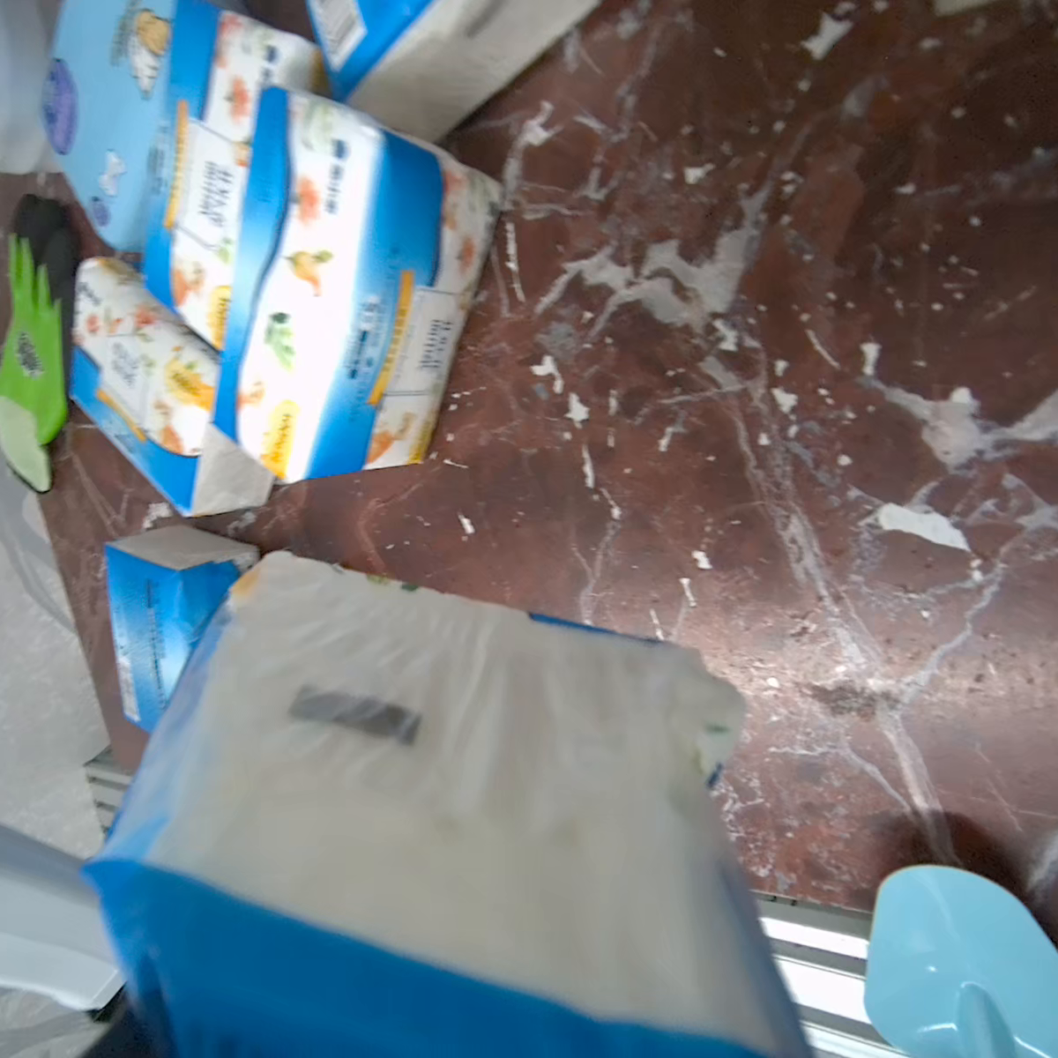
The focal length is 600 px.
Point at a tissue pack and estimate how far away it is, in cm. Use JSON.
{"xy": [367, 218], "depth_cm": 21.6}
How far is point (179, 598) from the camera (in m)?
0.384
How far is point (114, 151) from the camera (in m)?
0.339
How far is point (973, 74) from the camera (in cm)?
18.2
